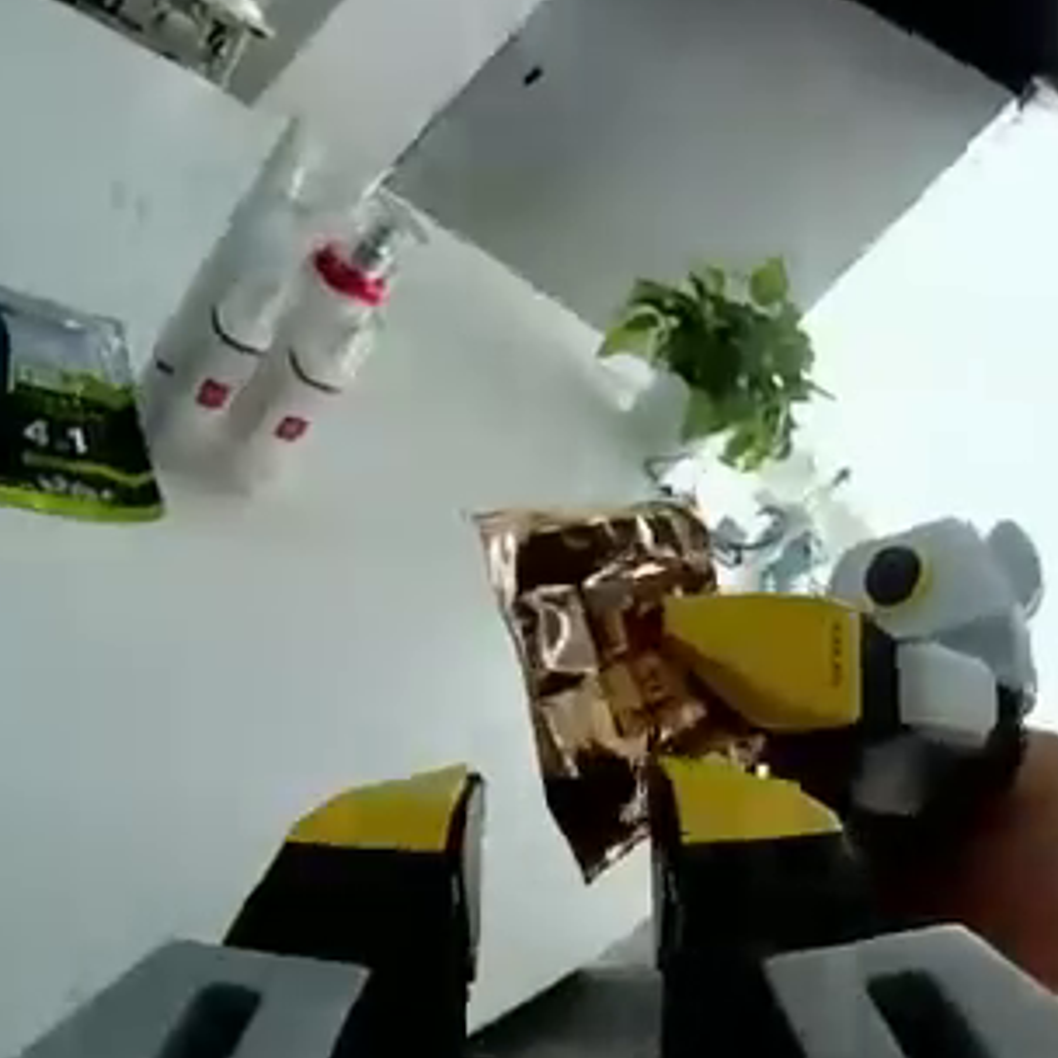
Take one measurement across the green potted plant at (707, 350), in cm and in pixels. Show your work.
Real span ≈ 34.5 cm
Opposite edges: (689, 272), (735, 469)
Span in pixels = √((735 − 689)² + (469 − 272)²) = 202 px
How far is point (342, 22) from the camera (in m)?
2.325
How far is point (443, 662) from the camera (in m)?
0.391
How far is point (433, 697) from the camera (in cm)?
36.3
